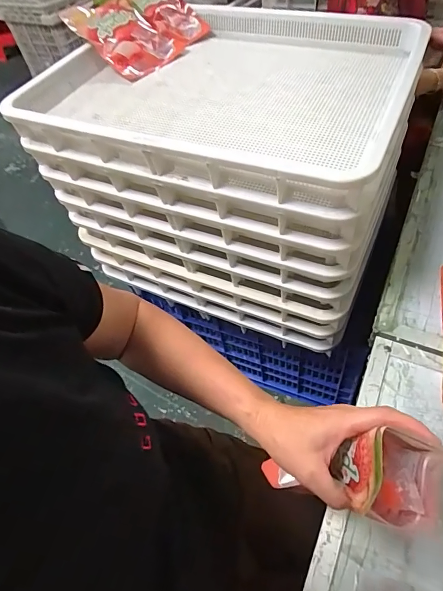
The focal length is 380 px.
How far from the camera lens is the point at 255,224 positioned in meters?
0.574

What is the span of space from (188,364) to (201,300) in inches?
16.75

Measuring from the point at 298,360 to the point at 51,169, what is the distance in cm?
73.3

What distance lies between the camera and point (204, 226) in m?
0.663

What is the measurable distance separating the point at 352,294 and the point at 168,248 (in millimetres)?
362

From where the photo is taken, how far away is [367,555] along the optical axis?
0.425 m

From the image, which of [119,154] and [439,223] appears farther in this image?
[439,223]

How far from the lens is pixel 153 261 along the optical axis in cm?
80.8

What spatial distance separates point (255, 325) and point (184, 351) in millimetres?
398

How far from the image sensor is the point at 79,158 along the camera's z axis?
62.9 cm

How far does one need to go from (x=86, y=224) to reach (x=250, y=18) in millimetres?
555

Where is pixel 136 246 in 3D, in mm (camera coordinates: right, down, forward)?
(-174, -105, 803)

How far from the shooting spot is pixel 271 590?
0.571 metres

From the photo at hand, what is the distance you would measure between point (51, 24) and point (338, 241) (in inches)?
102.19

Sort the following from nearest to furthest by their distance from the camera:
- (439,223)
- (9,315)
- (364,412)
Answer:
(9,315), (364,412), (439,223)

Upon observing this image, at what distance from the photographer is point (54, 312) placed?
0.297 metres

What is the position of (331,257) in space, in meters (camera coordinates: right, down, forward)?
(0.174, -0.061, 0.579)

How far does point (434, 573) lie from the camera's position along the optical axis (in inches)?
16.01

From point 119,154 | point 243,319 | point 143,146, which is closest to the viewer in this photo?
point 143,146

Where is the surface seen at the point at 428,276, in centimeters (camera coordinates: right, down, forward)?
(35.9, -3.5, 62.5)

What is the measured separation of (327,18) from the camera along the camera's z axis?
68.9cm

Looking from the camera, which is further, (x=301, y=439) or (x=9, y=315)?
(x=301, y=439)

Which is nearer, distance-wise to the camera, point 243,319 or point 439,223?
point 439,223
